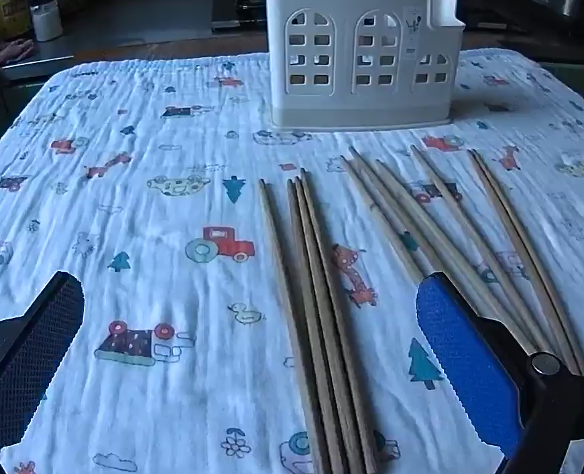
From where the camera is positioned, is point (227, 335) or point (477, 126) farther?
point (477, 126)

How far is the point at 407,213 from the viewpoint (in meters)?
0.301

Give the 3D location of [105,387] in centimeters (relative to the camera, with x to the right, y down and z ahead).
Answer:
(-9.7, 8.7, 19.9)

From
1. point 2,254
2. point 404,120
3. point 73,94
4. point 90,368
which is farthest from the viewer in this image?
point 73,94

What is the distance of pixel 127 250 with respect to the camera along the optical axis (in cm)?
27.5

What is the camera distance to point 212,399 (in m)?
0.201

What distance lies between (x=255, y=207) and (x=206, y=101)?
0.652 feet

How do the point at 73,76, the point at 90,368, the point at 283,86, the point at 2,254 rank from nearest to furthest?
the point at 90,368 < the point at 2,254 < the point at 283,86 < the point at 73,76

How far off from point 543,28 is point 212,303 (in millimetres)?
1104

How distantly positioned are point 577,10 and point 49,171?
1209 mm

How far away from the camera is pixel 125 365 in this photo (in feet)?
0.692

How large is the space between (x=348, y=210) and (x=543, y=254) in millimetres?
157

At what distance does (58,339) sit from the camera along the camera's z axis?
0.304 ft

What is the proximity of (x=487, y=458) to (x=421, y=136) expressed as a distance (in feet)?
1.009

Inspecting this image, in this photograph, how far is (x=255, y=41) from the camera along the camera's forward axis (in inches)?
24.40

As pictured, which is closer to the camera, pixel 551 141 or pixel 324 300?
pixel 324 300

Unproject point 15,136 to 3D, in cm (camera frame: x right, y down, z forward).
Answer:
(-31.9, -10.5, 39.1)

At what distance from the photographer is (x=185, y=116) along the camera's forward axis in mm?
420

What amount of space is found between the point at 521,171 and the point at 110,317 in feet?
1.181

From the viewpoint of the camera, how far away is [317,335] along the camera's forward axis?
227 millimetres

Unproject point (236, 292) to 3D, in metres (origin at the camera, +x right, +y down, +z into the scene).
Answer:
(-0.034, 0.035, 0.253)

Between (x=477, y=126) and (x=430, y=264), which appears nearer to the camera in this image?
(x=430, y=264)

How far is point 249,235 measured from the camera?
0.289m
